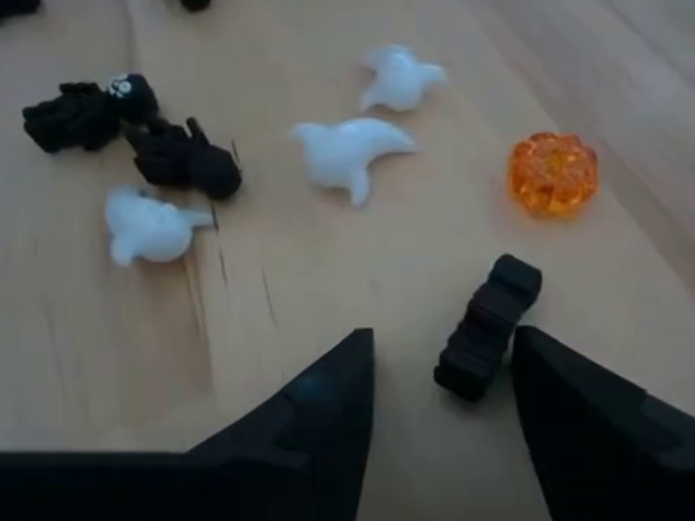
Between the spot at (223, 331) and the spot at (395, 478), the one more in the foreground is the spot at (395, 478).
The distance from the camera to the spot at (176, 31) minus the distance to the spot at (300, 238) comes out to 4.9 cm.
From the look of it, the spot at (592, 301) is 11.4 cm from the camera.
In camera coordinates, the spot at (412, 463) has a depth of 10.0 cm.
